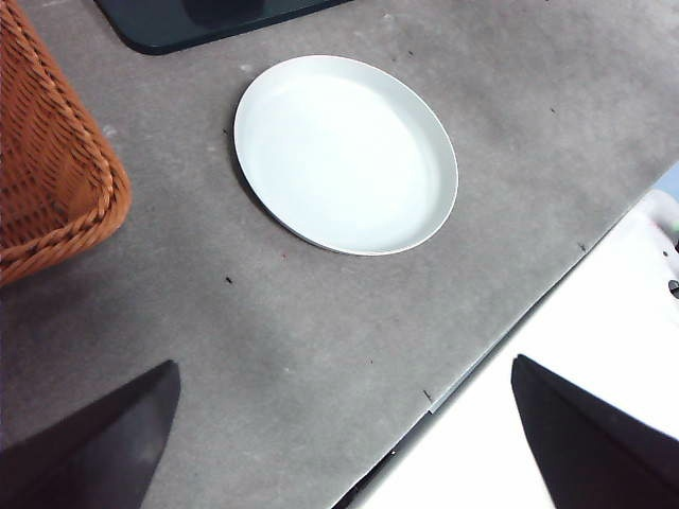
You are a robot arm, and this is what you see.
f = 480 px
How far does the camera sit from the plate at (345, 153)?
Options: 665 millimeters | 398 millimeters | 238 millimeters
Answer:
398 millimeters
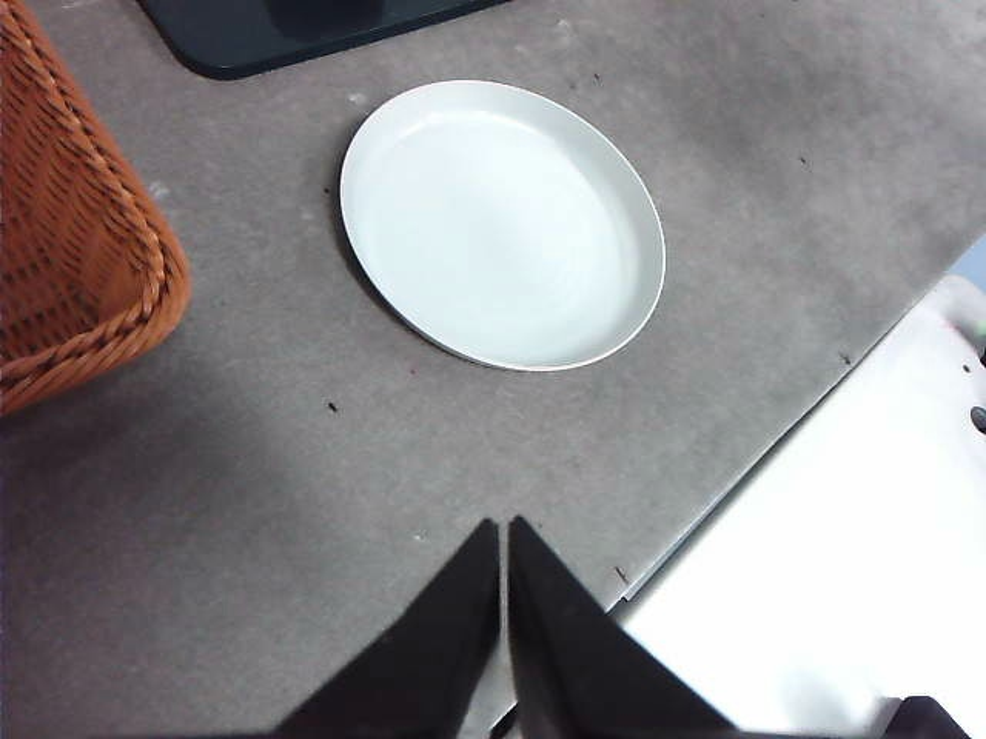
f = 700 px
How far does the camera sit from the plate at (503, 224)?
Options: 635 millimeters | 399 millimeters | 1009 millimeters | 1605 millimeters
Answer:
399 millimeters
